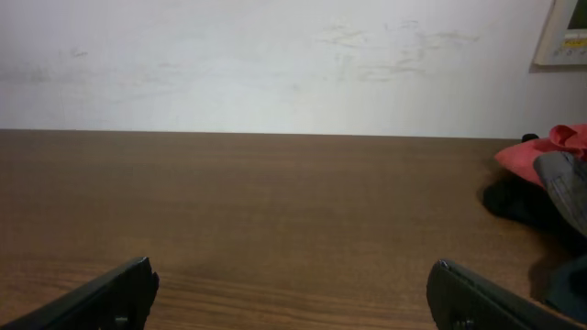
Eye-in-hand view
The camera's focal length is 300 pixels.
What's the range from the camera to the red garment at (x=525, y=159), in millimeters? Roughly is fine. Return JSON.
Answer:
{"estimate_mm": 424}
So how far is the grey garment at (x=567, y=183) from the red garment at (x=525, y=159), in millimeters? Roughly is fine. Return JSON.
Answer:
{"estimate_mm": 97}
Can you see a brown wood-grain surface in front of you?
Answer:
Yes, there is a brown wood-grain surface in front of me.
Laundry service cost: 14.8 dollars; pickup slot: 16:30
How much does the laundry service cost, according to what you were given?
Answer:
14.8 dollars
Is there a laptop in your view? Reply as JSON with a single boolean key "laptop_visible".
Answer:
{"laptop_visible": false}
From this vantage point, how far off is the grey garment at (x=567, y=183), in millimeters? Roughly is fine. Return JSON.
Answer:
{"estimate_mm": 335}
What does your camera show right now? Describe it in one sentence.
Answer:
A mostly empty brown wooden surface against a white wall, with a pile of red, grey and dark fabric-like items at the right edge, part of a pale panel on the wall at the upper right, and my dark gripper fingers at the bottom.
